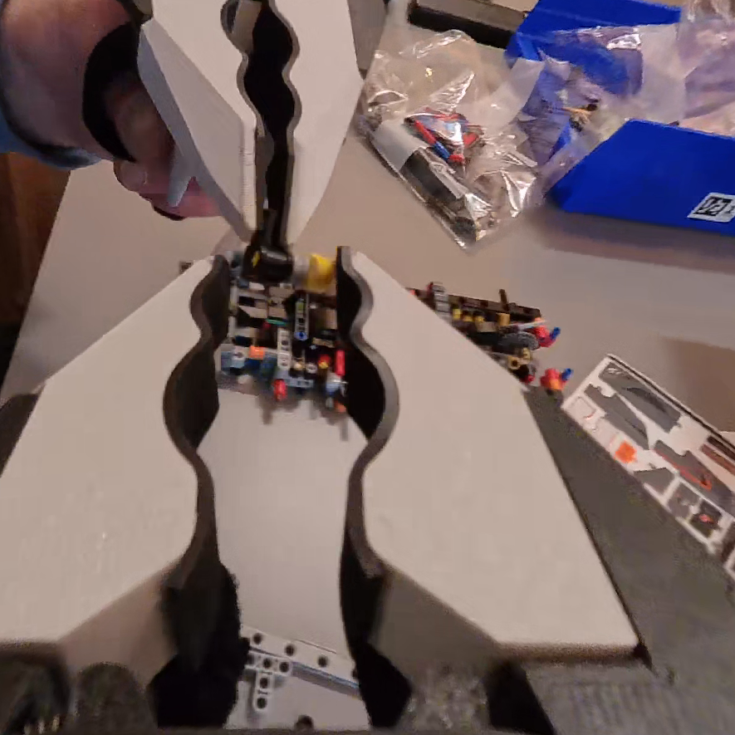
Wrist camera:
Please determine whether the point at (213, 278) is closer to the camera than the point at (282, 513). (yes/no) Yes.
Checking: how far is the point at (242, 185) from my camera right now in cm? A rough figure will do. Approximately 15 cm.
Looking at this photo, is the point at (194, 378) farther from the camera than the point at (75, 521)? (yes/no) Yes.
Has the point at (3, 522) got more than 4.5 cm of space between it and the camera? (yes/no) Yes.
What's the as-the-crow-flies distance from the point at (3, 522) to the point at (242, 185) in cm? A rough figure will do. Approximately 10 cm.
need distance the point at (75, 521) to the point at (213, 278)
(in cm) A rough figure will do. Approximately 6 cm.
